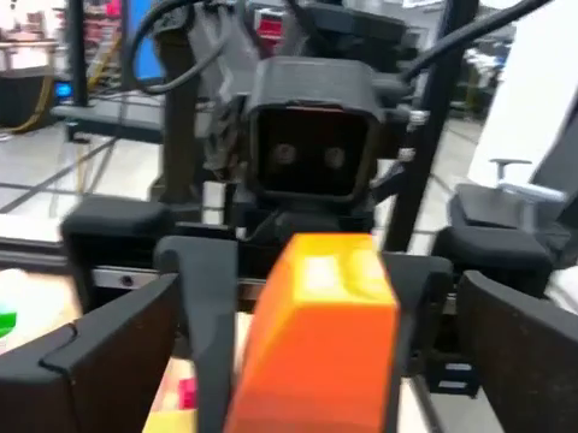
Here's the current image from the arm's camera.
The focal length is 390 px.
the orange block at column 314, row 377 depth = 3.2 inches
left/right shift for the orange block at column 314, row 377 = 0.1 inches to the left
